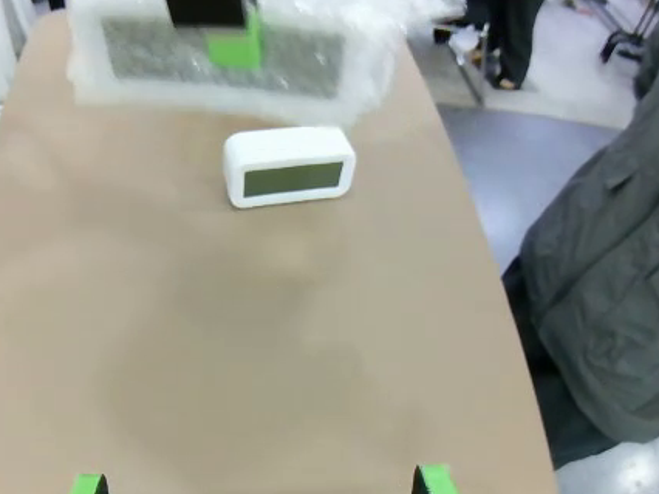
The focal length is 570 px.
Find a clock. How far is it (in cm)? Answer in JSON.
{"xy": [291, 164], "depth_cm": 56.7}
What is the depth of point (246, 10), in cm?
16.8
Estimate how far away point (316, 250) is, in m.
0.592
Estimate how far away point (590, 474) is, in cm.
139.8
